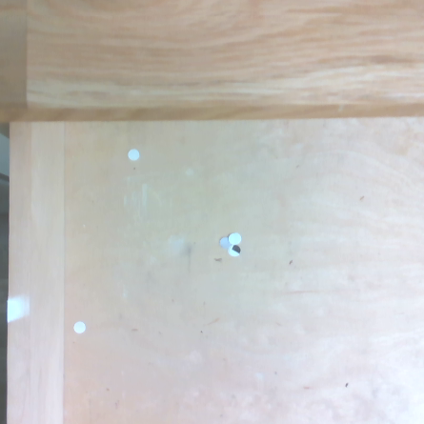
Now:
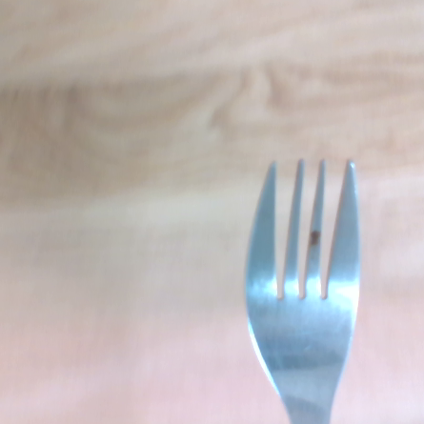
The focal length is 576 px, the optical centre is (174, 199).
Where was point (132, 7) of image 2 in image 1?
out of view
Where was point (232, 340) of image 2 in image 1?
out of view
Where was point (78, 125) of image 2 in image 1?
out of view
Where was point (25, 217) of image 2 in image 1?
out of view
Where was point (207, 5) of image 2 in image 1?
out of view
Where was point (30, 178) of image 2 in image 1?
out of view
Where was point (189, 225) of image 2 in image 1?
out of view
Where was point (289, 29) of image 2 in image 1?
out of view
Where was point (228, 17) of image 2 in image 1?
out of view
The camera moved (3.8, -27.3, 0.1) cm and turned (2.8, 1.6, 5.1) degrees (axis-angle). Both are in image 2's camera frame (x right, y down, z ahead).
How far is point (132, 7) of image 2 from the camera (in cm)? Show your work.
Match in image 1: out of view, so can't triangulate
Estimated depth ≈ 25.1 cm
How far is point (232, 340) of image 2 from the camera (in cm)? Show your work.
Match in image 1: out of view, so can't triangulate
Estimated depth ≈ 23.0 cm
